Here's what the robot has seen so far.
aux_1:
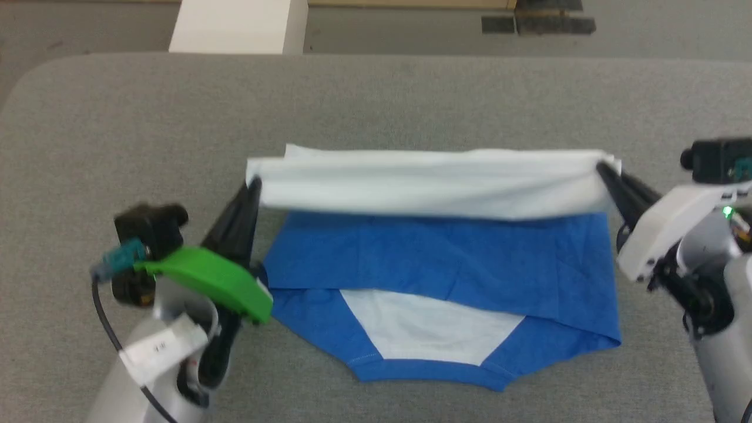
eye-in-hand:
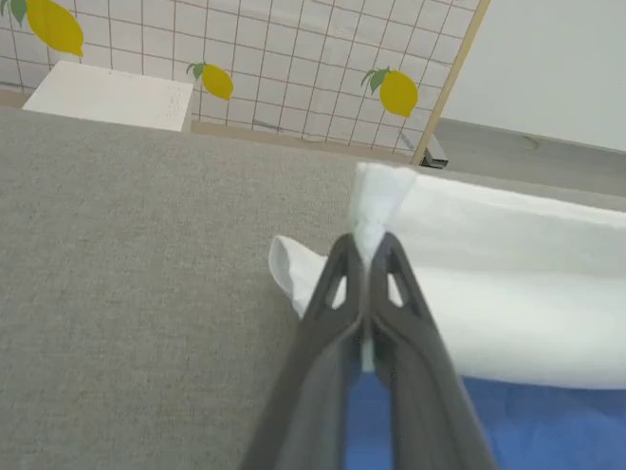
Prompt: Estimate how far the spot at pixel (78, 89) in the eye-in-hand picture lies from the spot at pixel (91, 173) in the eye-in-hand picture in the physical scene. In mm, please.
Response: 537 millimetres.

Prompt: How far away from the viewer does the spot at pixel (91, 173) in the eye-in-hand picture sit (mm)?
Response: 323 millimetres.

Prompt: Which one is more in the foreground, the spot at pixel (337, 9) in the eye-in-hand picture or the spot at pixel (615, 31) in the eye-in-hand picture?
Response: The spot at pixel (337, 9) in the eye-in-hand picture.

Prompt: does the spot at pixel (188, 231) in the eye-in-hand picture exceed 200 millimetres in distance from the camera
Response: Yes.

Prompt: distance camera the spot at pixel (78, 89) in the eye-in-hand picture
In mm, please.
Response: 768 millimetres.

